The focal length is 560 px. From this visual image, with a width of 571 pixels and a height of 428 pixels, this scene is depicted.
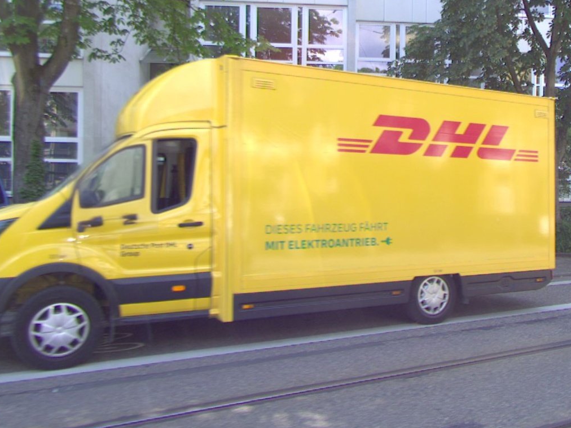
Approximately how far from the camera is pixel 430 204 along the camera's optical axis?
6.44 meters

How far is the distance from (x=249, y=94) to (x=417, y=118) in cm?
205

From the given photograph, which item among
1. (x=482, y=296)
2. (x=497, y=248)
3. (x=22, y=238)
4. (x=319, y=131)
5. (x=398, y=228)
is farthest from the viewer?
(x=482, y=296)

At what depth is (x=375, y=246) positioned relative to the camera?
6159 mm

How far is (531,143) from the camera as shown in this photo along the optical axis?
22.9 ft

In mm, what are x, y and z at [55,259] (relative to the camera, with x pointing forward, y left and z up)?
(5095, 1932, -361)

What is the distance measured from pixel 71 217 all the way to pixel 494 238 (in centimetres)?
479

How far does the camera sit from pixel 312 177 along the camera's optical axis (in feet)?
19.4

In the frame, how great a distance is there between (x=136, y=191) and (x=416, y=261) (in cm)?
314

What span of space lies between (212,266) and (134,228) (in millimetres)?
808

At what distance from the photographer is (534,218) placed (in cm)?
705

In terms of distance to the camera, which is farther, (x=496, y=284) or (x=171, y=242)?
(x=496, y=284)

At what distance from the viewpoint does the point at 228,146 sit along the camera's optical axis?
5544 millimetres

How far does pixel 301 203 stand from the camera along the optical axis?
5.88m

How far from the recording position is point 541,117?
7.06m

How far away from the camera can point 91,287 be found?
5516 millimetres

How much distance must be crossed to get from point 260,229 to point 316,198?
690 millimetres

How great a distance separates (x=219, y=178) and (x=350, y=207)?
146 cm

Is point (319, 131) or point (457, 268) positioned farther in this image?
point (457, 268)

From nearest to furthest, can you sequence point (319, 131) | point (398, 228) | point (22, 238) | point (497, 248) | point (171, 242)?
point (22, 238) → point (171, 242) → point (319, 131) → point (398, 228) → point (497, 248)

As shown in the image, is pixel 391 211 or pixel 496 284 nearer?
pixel 391 211

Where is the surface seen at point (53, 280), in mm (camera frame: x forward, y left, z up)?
(5334, 2035, -563)

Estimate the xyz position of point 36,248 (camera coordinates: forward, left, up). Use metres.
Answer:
(5.09, 2.08, -0.28)
